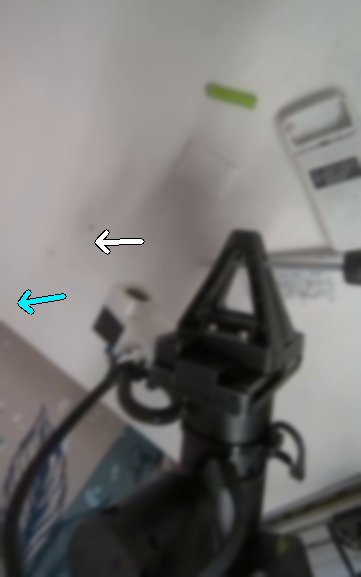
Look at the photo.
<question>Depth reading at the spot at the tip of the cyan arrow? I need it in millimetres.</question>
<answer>645</answer>
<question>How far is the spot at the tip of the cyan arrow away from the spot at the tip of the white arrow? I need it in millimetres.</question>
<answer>242</answer>
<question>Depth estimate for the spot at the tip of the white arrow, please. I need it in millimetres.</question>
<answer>481</answer>
